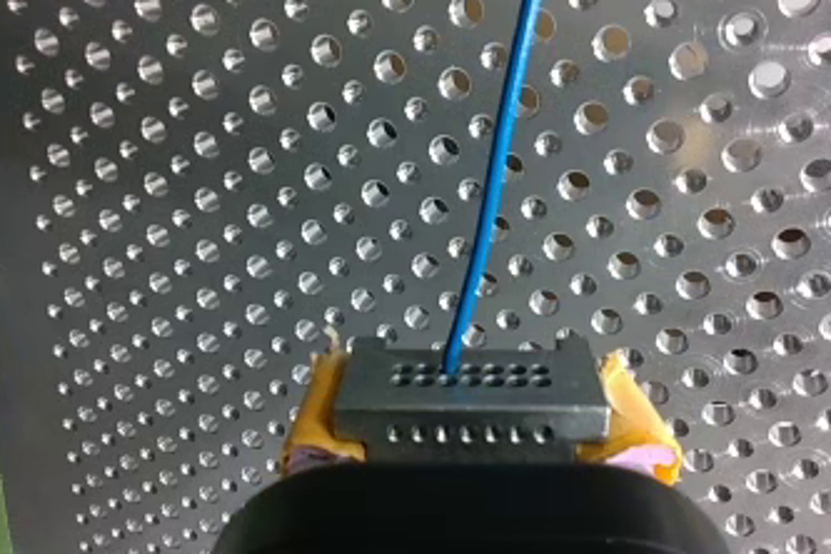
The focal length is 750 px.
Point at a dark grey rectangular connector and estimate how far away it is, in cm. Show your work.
Location: (510, 410)
Endpoints: (338, 399), (605, 399)
Apparent span = 605 - 338 = 267 px
Actual span ~ 4.1 cm
Depth = focal length * actual span / apparent span = 750 * 4.1 / 267 = 11.5 cm
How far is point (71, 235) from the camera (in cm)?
28.5
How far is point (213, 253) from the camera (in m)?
0.27
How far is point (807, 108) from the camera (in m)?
0.19
